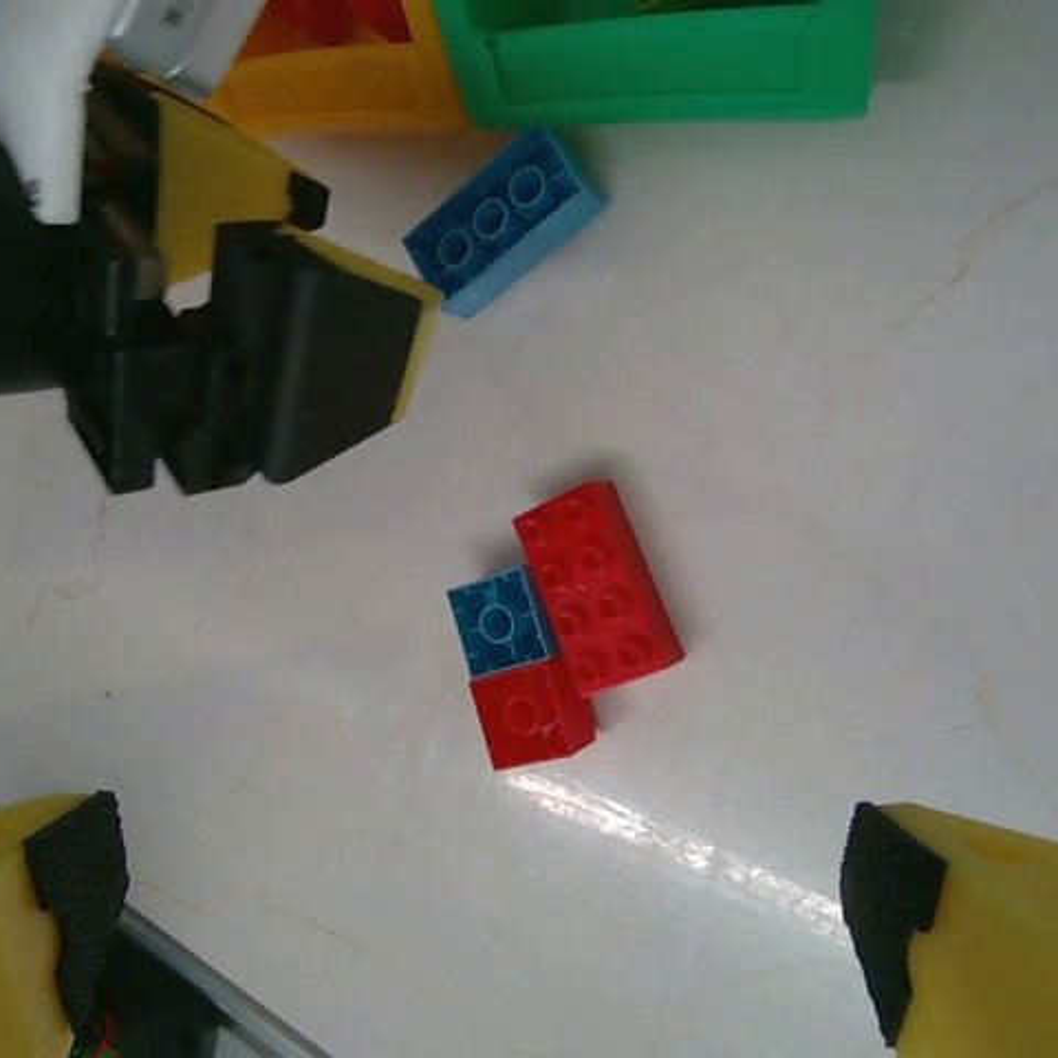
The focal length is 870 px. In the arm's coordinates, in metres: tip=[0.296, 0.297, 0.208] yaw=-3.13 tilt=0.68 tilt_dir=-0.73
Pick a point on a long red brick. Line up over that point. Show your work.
Long red brick: pixel (598, 583)
Going straight down, the gripper lands at: (814, 628)
Gap right in the image ≈ -0.063 m
Gap up in the image ≈ 0.013 m
Image right, in the arm's axes = (cos(yaw), sin(yaw)) = (cos(-3.13), sin(-3.13)) = (-1.000, -0.012)
Image up, in the arm's axes = (-sin(yaw), cos(yaw)) = (0.012, -1.000)
Move = gap right × image right + gap up × image up = -0.063 × (-1.000, -0.012) + 0.013 × (0.012, -1.000) = (0.063, -0.012) m
Target = tip + move = (0.296, 0.297) + (0.063, -0.012) = (0.359, 0.285) m
Length of the move = √(0.063² + (-0.012)²) = 0.064 m
Lined up already (within 0.02 m)? 0.064 ≥ 0.02, so no
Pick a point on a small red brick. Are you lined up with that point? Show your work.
Small red brick: pixel (532, 710)
Going straight down, the gripper lands at: (814, 628)
Gap right in the image ≈ -0.085 m
Gap up in the image ≈ -0.031 m
Image right, in the arm's axes = (cos(yaw), sin(yaw)) = (cos(-3.13), sin(-3.13)) = (-1.000, -0.012)
Image up, in the arm's axes = (-sin(yaw), cos(yaw)) = (0.012, -1.000)
Move = gap right × image right + gap up × image up = -0.085 × (-1.000, -0.012) + (-0.031) × (0.012, -1.000) = (0.085, 0.032) m
Target = tip + move = (0.296, 0.297) + (0.085, 0.032) = (0.381, 0.329) m
Length of the move = √(0.085² + 0.032²) = 0.091 m
Lined up (within 0.02 m)? 0.091 ≥ 0.02, so no
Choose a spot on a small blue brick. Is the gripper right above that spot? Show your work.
Small blue brick: pixel (499, 624)
Going straight down, the gripper lands at: (814, 628)
Gap right in the image ≈ -0.099 m
Gap up in the image ≈ -0.004 m
Image right, in the arm's axes = (cos(yaw), sin(yaw)) = (cos(-3.13), sin(-3.13)) = (-1.000, -0.012)
Image up, in the arm's axes = (-sin(yaw), cos(yaw)) = (0.012, -1.000)
Move = gap right × image right + gap up × image up = -0.099 × (-1.000, -0.012) + (-0.004) × (0.012, -1.000) = (0.099, 0.005) m
Target = tip + move = (0.296, 0.297) + (0.099, 0.005) = (0.395, 0.302) m
Length of the move = √(0.099² + 0.005²) = 0.099 m
Lined up (within 0.02 m)? 0.099 ≥ 0.02, so no
